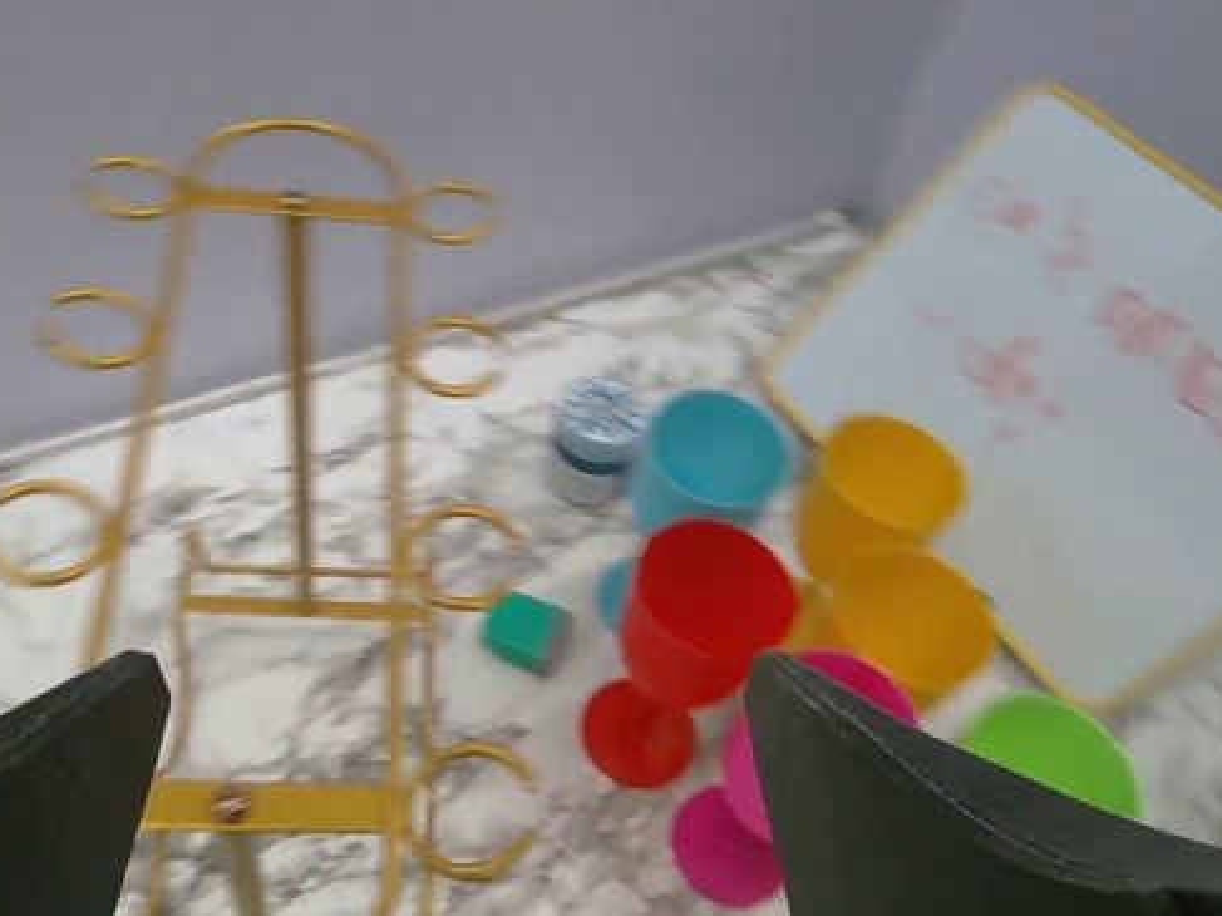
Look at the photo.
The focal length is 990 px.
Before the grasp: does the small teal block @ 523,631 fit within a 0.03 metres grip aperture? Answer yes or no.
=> no
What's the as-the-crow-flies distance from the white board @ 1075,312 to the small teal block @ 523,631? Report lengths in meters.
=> roughly 0.426 metres
